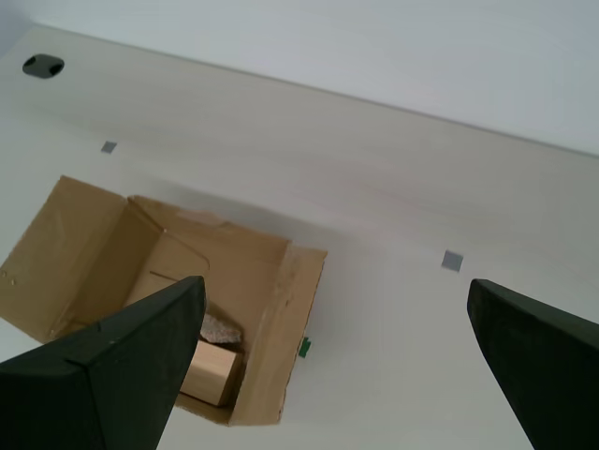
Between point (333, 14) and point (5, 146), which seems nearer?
point (333, 14)

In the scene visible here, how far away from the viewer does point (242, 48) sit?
655 mm

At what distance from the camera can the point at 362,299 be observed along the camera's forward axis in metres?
0.502

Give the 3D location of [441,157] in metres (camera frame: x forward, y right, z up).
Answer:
(0.587, 0.212, 0.110)

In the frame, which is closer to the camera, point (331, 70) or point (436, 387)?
point (436, 387)

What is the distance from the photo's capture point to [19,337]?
0.513 metres

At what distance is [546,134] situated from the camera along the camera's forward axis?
0.571 m

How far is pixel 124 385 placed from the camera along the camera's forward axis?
6.7 centimetres

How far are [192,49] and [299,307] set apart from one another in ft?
1.961

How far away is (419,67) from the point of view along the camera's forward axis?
55.4 centimetres

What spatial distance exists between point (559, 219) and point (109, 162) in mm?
732

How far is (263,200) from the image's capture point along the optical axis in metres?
0.582

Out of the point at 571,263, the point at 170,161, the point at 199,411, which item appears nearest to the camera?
the point at 199,411

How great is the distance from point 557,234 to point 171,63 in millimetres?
751

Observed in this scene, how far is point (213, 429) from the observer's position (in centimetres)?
44.9

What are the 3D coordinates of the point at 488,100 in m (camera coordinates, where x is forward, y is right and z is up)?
(0.560, 0.274, 0.191)

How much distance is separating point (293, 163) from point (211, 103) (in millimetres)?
212

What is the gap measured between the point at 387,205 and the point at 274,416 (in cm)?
35.3

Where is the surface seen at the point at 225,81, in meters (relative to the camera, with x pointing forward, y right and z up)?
(0.700, -0.163, 0.277)

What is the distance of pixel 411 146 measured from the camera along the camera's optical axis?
1.969 feet

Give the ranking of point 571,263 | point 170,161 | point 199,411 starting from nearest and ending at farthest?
1. point 199,411
2. point 571,263
3. point 170,161

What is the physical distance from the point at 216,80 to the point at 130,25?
0.690 feet

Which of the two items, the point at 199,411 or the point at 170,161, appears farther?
the point at 170,161
